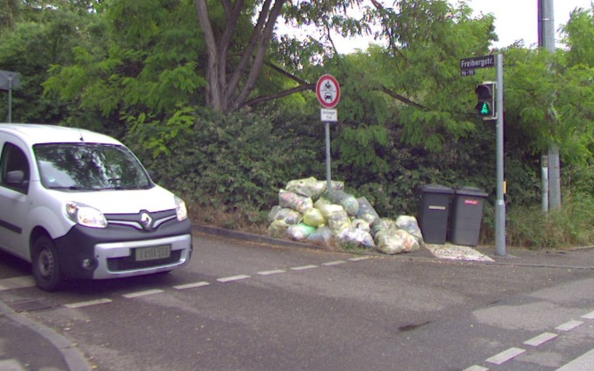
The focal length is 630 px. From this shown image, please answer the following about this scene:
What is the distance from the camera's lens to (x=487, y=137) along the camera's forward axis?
1316 centimetres

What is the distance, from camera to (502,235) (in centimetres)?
1089

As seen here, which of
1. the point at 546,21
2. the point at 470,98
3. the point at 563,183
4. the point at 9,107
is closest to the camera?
the point at 470,98

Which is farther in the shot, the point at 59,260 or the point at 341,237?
the point at 341,237

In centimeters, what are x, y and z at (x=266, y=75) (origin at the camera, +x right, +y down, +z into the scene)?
(-77, -267, 1576)

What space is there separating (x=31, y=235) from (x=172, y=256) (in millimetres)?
1655

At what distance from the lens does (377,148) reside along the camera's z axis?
523 inches

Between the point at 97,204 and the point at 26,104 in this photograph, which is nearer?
the point at 97,204

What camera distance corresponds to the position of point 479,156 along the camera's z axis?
13.5 m

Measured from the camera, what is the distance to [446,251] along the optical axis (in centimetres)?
1079

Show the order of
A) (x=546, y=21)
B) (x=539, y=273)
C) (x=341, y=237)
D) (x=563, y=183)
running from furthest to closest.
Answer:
1. (x=563, y=183)
2. (x=546, y=21)
3. (x=341, y=237)
4. (x=539, y=273)

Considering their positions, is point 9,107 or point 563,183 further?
point 9,107

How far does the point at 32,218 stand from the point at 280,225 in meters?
4.89

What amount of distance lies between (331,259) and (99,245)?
159 inches

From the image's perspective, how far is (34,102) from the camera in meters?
19.8

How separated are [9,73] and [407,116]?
1305 centimetres

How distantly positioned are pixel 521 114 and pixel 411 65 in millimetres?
2791

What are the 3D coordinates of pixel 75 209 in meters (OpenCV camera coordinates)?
(-2.44, 0.26, 6.78)

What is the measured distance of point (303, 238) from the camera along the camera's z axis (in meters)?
10.8

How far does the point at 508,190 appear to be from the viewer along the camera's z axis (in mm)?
13415

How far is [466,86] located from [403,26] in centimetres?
165

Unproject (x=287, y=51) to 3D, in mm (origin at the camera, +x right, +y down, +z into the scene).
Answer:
(-216, -2820, 13666)

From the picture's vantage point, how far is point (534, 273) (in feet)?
30.2
